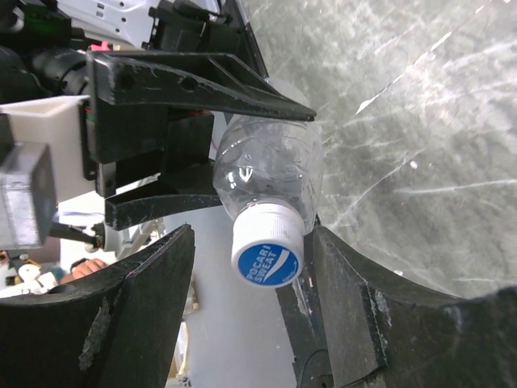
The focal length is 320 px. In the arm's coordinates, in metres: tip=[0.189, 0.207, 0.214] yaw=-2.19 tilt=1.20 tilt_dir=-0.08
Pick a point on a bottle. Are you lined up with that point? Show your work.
Bottle: pixel (268, 169)
Spot straight below the gripper: (450, 221)
Gap right in the picture ≈ 0.001 m
Gap up in the picture ≈ 0.030 m
Picture right, in the arm's axes = (cos(yaw), sin(yaw)) = (cos(-2.19), sin(-2.19)) = (-0.580, -0.814)
Picture up, in the arm's axes = (-sin(yaw), cos(yaw)) = (0.814, -0.580)
Move = gap right × picture right + gap up × picture up = 0.001 × (-0.580, -0.814) + 0.030 × (0.814, -0.580) = (0.024, -0.018) m
New position = tip + move = (0.189, 0.207) + (0.024, -0.018) = (0.213, 0.189) m
Distance to move = √(0.024² + (-0.018)²) = 0.030 m
Lined up (within 0.02 m)? 0.030 ≥ 0.02, so no
